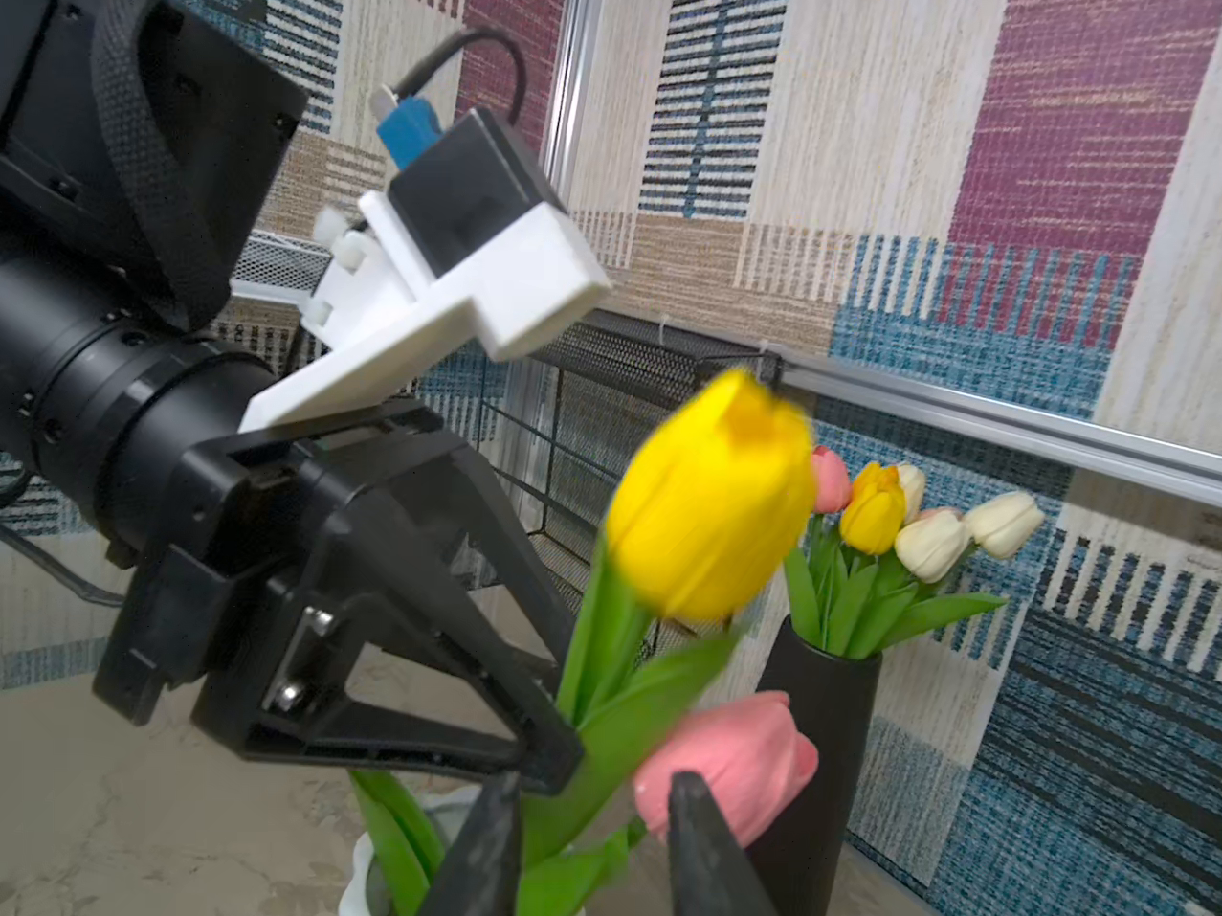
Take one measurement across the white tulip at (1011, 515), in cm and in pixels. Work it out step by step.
True size ≈ 4.2 cm
Endpoints: (978, 544), (1033, 498)
Apparent size = √((1033 - 978)² + (544 - 498)²) = 72 px
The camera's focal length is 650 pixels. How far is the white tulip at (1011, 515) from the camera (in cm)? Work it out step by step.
Depth = focal length × true size / apparent size = 650 × 4.2 / 72 = 37.9 cm
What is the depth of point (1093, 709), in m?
0.487
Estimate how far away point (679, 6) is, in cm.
72.5
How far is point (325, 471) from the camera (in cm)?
15.1
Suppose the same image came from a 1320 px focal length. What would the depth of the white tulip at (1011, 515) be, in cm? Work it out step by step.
Depth = focal length × true size / apparent size = 1320 × 4.2 / 72 = 77.0 cm
